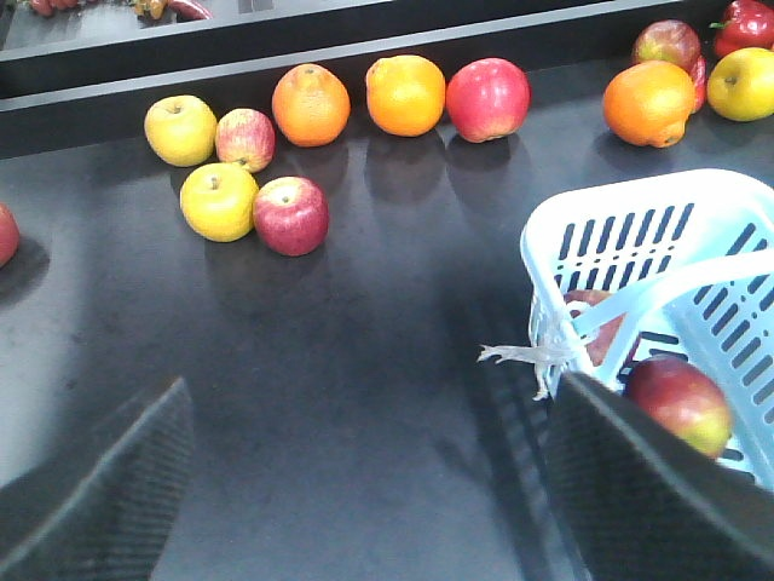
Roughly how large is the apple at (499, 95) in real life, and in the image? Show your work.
Real size ≈ 9.3 cm
Endpoints: (449, 112), (530, 85)
Size in the image = √((530 − 449)² + (112 − 85)²) = 85 px
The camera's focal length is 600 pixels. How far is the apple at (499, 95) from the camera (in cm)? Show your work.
Distance from the camera = focal length × real size ÷ size in the image = 600 × 9.3 ÷ 85 = 65.6 cm
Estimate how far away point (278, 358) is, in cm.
55.7
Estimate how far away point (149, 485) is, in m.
0.098
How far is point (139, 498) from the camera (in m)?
0.095
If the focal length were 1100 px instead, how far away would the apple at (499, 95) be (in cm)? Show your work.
Distance from the camera = focal length × real size ÷ size in the image = 1100 × 9.3 ÷ 85 = 120.4 cm
